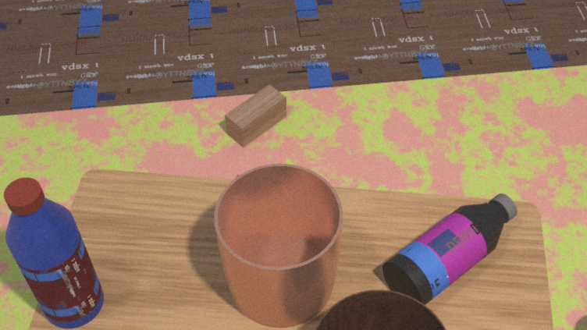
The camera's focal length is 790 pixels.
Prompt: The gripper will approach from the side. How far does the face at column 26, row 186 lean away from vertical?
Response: 90°

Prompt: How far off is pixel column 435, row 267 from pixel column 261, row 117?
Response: 28 cm

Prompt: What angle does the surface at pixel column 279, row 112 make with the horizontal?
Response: 90°

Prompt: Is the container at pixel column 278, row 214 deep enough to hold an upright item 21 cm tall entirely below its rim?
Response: nope

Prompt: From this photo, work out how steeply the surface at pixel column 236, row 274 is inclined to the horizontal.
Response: 89°

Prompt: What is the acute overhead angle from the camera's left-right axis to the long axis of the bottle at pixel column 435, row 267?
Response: 38°

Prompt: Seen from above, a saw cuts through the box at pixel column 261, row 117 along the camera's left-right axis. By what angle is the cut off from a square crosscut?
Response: 47°

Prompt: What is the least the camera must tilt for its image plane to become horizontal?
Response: 38°

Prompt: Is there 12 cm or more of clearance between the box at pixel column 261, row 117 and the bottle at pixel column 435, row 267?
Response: yep

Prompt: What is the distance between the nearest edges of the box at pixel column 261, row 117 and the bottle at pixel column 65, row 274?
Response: 23 cm

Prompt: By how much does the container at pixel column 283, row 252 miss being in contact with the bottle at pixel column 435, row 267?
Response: 5 cm

